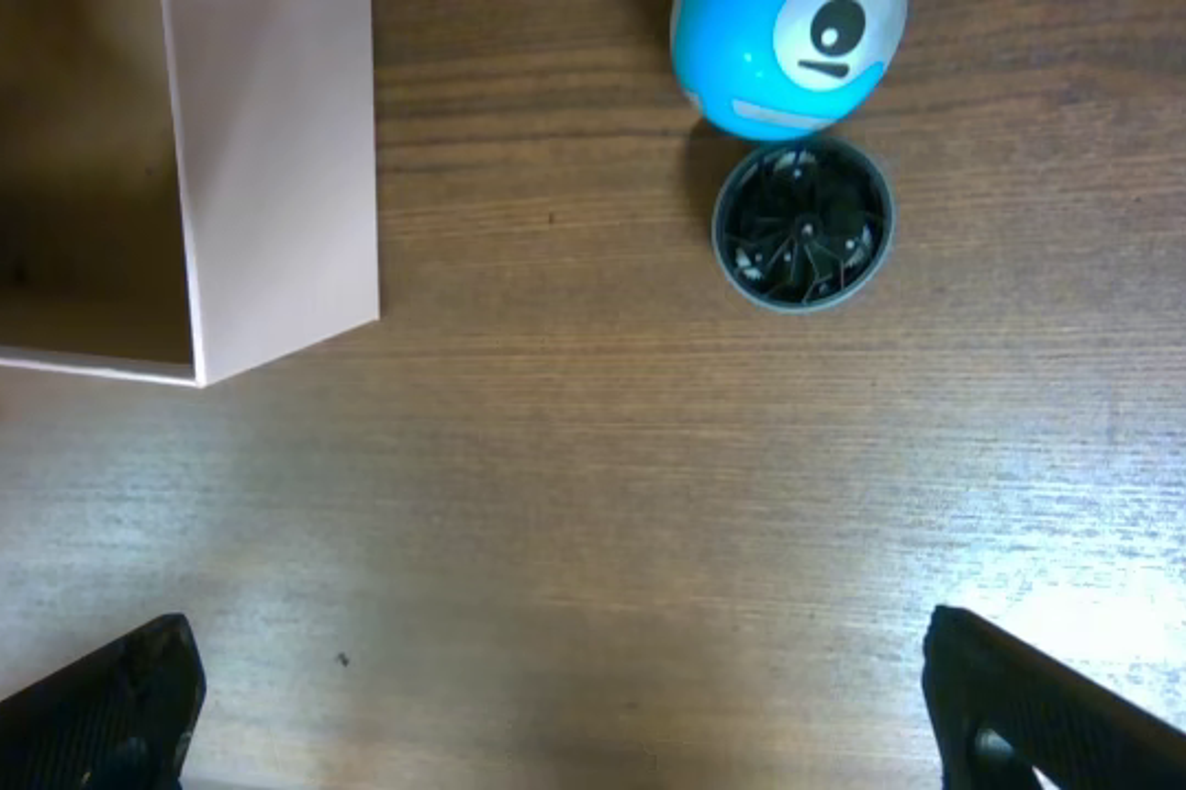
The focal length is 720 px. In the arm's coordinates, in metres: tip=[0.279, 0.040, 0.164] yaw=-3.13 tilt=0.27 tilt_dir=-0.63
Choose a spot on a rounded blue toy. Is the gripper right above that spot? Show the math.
Rounded blue toy: at (780, 62)
Spot straight below the gripper: (650, 364)
Gap right in the image ≈ 0.032 m
Gap up in the image ≈ 0.092 m
Image right, in the arm's axes = (cos(yaw), sin(yaw)) = (cos(-3.13), sin(-3.13)) = (-1.000, -0.012)
Image up, in the arm's axes = (-sin(yaw), cos(yaw)) = (0.012, -1.000)
Move = gap right × image right + gap up × image up = 0.032 × (-1.000, -0.012) + 0.092 × (0.012, -1.000) = (-0.031, -0.092) m
New position = tip + move = (0.279, 0.040) + (-0.031, -0.092) = (0.248, -0.052) m
Length of the move = √((-0.031)² + (-0.092)²) = 0.097 m
Lined up (within 0.02 m)? 0.097 ≥ 0.02, so no
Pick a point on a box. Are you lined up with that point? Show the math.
Box: at (113, 211)
Spot straight below the gripper: (650, 364)
Gap right in the image ≈ -0.223 m
Gap up in the image ≈ 0.054 m
Image right, in the arm's axes = (cos(yaw), sin(yaw)) = (cos(-3.13), sin(-3.13)) = (-1.000, -0.012)
Image up, in the arm's axes = (-sin(yaw), cos(yaw)) = (0.012, -1.000)
Move = gap right × image right + gap up × image up = -0.223 × (-1.000, -0.012) + 0.054 × (0.012, -1.000) = (0.224, -0.051) m
New position = tip + move = (0.279, 0.040) + (0.224, -0.051) = (0.503, -0.011) m
Length of the move = √(0.224² + (-0.051)²) = 0.230 m
Lined up (within 0.02 m)? 0.230 ≥ 0.02, so no
